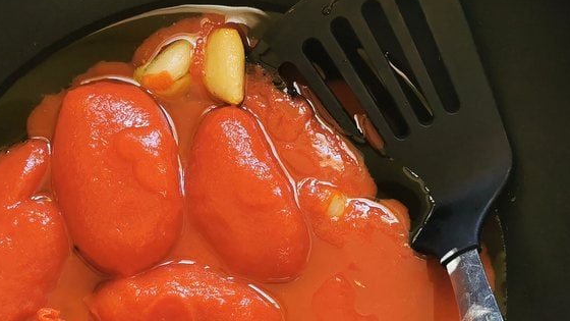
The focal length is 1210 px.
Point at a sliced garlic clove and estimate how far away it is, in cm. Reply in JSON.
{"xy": [224, 64], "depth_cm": 39.6}
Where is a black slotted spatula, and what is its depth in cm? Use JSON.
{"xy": [461, 174], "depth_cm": 38.6}
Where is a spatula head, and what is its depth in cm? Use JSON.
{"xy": [402, 88], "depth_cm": 39.2}
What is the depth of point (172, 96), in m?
0.400
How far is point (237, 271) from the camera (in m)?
0.389
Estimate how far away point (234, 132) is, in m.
0.384
